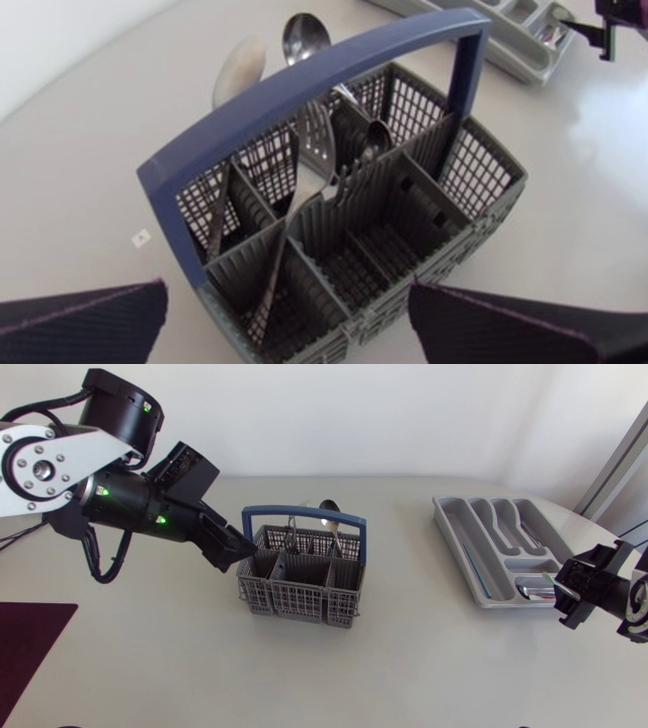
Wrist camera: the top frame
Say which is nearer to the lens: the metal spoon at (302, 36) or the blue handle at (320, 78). That would be the blue handle.
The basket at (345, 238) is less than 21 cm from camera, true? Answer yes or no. no
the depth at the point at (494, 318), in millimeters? The point at (494, 318) sits about 68 mm away.
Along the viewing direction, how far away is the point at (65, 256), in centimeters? It's about 33.1 cm away.
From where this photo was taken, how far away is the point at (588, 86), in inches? That's 19.0 in.
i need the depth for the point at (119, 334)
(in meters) I'd say 0.070 m.
